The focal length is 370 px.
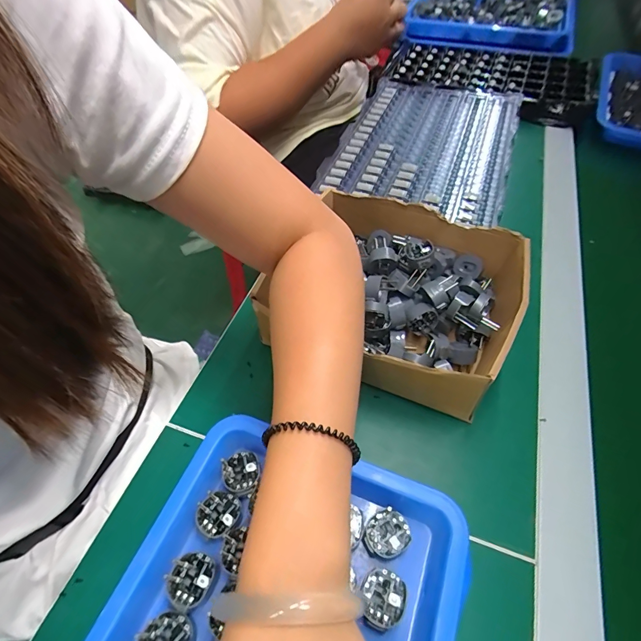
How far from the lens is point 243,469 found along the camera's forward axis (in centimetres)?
25.8

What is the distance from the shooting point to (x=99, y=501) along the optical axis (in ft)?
0.97

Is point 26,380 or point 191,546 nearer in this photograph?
point 26,380

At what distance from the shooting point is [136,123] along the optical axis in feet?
0.56

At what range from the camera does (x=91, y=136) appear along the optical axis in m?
0.17

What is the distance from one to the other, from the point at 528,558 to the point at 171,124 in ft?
1.12

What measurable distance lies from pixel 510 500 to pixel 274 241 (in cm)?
25.6

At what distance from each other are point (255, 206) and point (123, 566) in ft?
0.86

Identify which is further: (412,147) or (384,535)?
(412,147)

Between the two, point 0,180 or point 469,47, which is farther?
point 469,47

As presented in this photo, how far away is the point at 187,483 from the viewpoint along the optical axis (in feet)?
0.80

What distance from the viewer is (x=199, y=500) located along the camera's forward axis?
24.1 cm

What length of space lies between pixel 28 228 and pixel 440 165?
1.597ft

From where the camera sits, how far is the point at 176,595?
21.6cm

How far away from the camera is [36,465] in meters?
0.23

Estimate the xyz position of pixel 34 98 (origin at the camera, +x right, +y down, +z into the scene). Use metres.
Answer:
(-0.105, -0.082, 0.137)

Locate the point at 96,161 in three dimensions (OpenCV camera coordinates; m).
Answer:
(-0.104, -0.074, 0.174)

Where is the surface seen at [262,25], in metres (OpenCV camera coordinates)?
(-0.091, -0.460, 0.583)

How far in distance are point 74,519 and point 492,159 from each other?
23.84 inches

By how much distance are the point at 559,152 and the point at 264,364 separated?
525mm

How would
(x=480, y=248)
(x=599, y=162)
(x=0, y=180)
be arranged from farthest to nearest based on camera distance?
1. (x=599, y=162)
2. (x=480, y=248)
3. (x=0, y=180)

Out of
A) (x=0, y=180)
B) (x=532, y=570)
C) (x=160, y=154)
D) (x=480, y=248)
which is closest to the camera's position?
(x=0, y=180)

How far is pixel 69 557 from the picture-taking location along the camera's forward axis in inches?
11.33
